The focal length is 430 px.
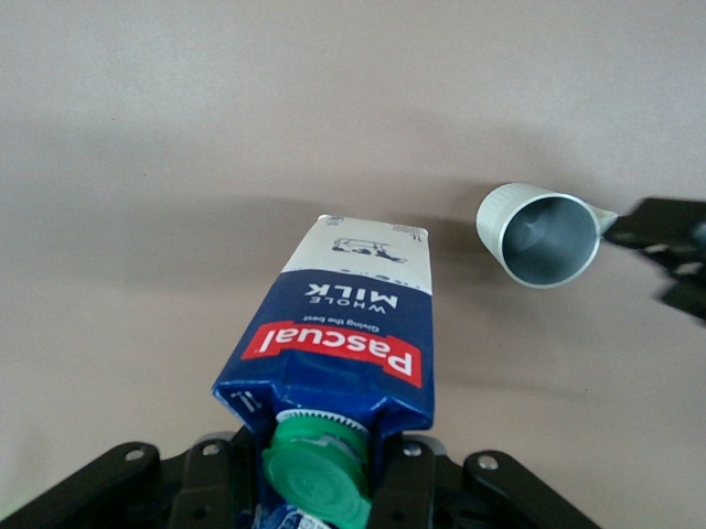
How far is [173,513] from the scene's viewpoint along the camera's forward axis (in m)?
0.085

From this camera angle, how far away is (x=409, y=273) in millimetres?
192

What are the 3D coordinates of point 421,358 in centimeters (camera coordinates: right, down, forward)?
(2.1, 2.8, 13.6)

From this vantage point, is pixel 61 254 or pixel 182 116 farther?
pixel 61 254

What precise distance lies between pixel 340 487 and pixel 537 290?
40.4 cm

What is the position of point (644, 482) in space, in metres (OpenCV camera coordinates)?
(0.366, 0.271, 0.539)

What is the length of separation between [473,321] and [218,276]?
0.288 m

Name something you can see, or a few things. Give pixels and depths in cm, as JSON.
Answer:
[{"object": "green cap", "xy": [317, 474], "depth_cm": 11.6}, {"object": "milk", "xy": [341, 331], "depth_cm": 14.1}]

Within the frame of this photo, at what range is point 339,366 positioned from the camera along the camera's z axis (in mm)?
125

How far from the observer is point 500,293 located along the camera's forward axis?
1.533 feet

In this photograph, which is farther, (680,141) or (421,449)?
(680,141)

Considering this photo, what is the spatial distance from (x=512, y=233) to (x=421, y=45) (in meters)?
0.204

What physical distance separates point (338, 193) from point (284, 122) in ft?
0.284

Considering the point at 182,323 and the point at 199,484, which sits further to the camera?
the point at 182,323

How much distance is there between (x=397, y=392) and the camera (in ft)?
0.390

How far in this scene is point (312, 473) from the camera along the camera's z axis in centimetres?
11.7

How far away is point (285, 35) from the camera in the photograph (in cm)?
39.5

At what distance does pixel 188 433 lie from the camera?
1.780ft
